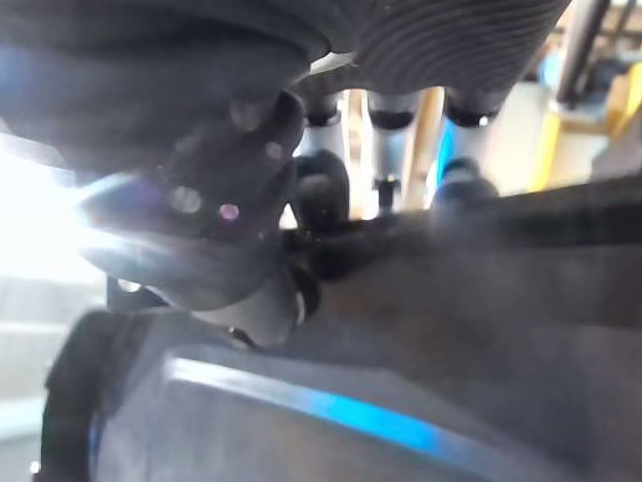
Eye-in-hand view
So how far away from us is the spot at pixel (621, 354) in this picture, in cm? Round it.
Approximately 8 centimetres.
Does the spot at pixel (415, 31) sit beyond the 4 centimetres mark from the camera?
yes
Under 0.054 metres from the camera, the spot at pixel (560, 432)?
no
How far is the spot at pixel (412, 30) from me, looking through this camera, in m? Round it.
Around 0.08 metres.
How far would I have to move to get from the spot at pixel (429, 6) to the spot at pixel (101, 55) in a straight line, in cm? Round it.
I'd say 6 centimetres.
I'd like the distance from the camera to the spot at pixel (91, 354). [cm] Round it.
19 centimetres or so.
